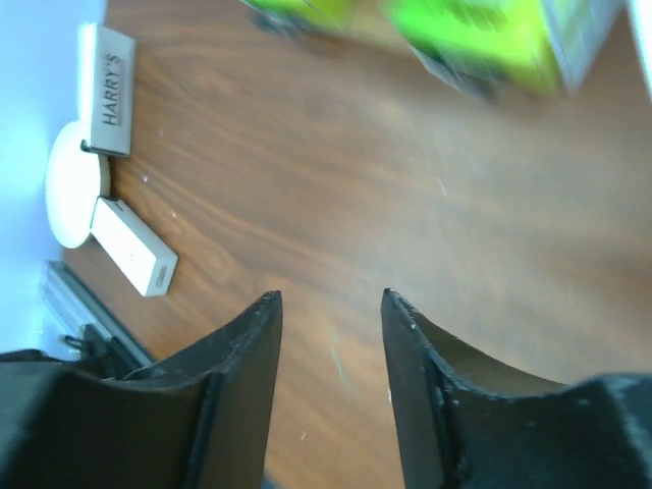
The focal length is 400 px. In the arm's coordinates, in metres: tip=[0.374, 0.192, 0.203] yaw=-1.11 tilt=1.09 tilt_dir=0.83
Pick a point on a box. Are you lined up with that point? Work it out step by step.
Box: at (141, 255)
Going straight down, the gripper lands at: (468, 294)
Gap right in the image: about -0.393 m
Gap up in the image: about 0.045 m
Image right, in the arm's axes = (cos(yaw), sin(yaw)) = (cos(-1.11), sin(-1.11)) = (0.445, -0.896)
Image up, in the arm's axes = (-sin(yaw), cos(yaw)) = (0.896, 0.445)
Move = gap right * image right + gap up * image up = -0.393 * (0.445, -0.896) + 0.045 * (0.896, 0.445) = (-0.135, 0.372) m
Goal = tip + move = (0.374, 0.192) + (-0.135, 0.372) = (0.239, 0.564) m
Distance to move = sqrt((-0.135)^2 + 0.372^2) = 0.396 m
Lined up (within 0.02 m)? 0.396 >= 0.02, so no
